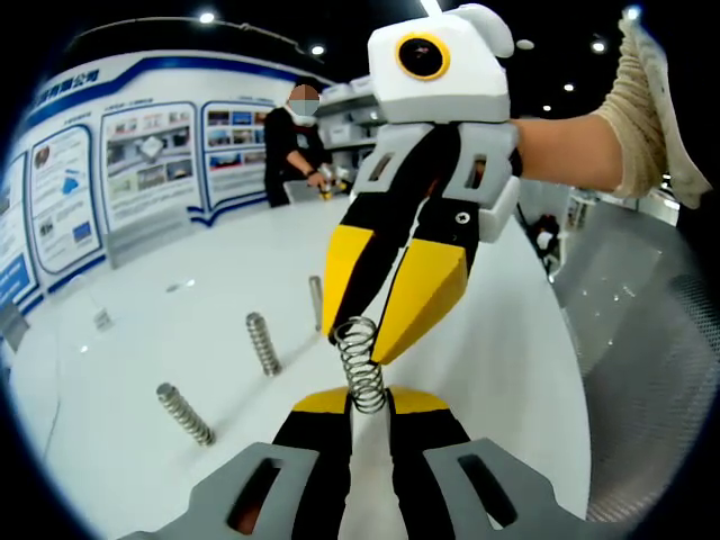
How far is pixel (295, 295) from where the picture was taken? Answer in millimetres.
311 mm
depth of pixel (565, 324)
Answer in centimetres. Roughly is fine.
20 cm
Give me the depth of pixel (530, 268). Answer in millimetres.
343 mm
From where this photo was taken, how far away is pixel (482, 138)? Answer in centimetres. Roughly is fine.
10 cm
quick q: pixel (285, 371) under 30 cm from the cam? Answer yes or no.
Yes
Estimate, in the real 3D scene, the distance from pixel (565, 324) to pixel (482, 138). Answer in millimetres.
240 mm
